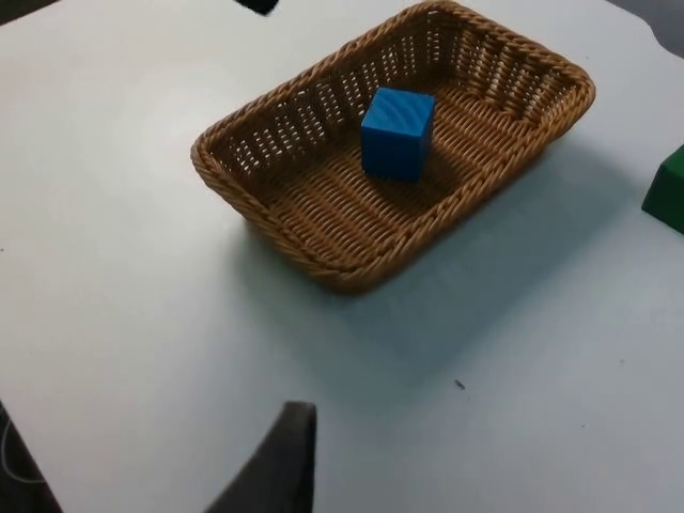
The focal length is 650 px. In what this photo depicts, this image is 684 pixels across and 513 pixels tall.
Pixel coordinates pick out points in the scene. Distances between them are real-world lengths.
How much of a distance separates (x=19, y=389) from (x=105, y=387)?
0.198ft

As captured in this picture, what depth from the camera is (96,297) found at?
0.507 m

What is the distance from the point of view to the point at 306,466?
92 millimetres

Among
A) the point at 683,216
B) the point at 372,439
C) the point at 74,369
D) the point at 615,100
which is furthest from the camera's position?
the point at 615,100

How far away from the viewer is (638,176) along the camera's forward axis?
563 millimetres

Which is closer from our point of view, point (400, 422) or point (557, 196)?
point (400, 422)

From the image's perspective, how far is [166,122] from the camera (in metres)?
0.627

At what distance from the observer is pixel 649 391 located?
443 mm

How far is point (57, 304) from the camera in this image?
505 millimetres

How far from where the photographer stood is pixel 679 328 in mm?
472

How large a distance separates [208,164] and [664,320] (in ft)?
1.167

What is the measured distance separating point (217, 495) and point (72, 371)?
0.145 meters

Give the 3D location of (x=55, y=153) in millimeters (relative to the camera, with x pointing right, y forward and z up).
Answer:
(-264, 607, 112)

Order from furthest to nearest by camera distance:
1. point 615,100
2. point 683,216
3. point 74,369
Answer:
1. point 615,100
2. point 683,216
3. point 74,369

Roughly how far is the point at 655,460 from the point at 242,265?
1.056 feet

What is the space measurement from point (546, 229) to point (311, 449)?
1.532 feet

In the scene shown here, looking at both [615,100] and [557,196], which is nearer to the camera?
[557,196]

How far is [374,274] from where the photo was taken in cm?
43.3

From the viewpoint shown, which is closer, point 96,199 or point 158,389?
point 158,389

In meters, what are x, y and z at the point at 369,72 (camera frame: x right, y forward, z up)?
(0.026, 0.596, 0.185)

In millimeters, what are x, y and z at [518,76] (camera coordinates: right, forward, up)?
(157, 581, 176)

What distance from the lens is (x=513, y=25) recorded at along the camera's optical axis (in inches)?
27.64

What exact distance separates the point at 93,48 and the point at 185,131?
181mm
